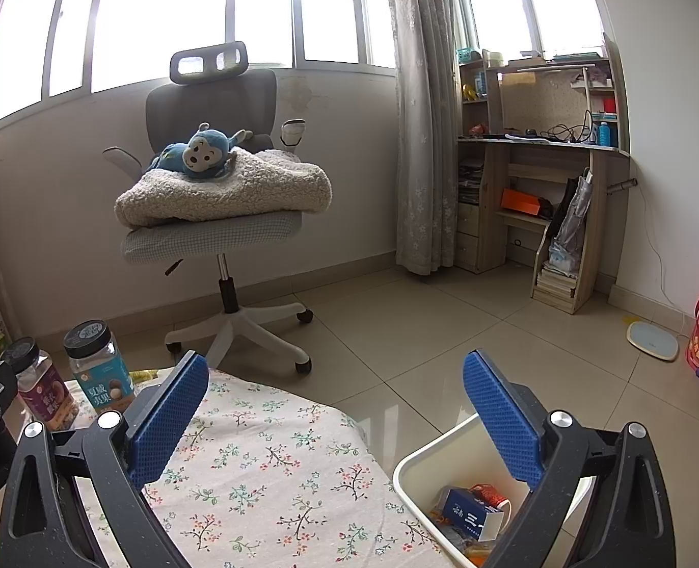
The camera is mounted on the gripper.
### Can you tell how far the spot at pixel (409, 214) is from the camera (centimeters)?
145.8

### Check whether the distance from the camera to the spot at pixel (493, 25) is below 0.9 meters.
Nope

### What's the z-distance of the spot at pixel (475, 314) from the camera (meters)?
1.227

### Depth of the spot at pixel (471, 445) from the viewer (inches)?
16.6

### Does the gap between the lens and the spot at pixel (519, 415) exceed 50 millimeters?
Yep

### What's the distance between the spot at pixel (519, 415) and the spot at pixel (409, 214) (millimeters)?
1448

